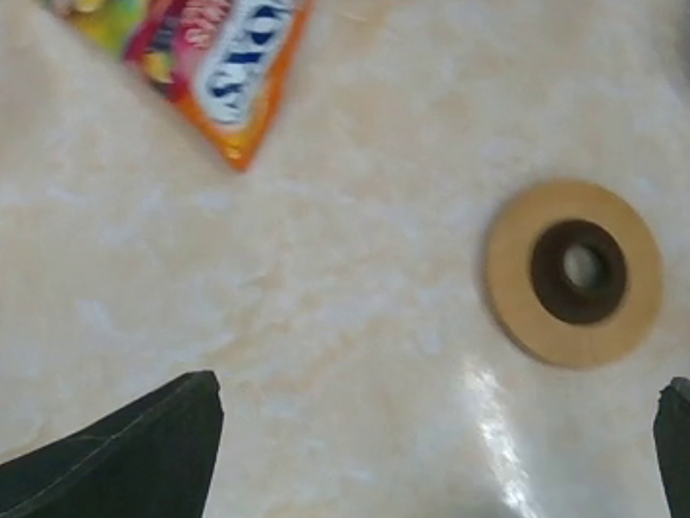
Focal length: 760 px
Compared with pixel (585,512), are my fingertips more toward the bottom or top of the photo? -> top
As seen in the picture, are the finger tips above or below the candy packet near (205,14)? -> below
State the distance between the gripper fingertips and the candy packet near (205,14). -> 12.2 in
